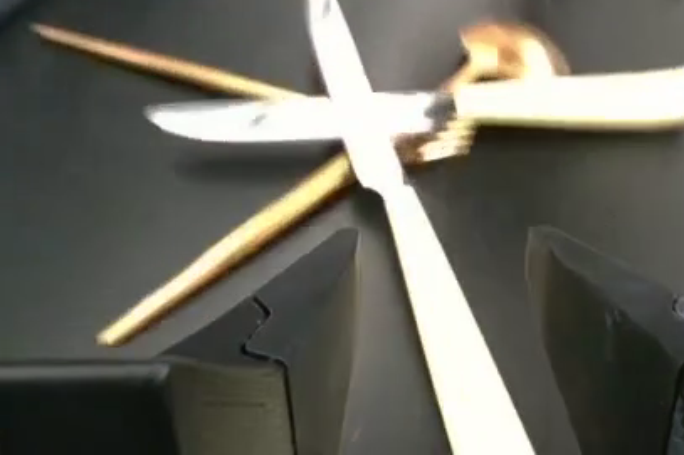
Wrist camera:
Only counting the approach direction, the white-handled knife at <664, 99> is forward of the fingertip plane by 11 cm.
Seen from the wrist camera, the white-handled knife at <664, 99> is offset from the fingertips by 10 cm right.
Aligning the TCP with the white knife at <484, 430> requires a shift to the right.
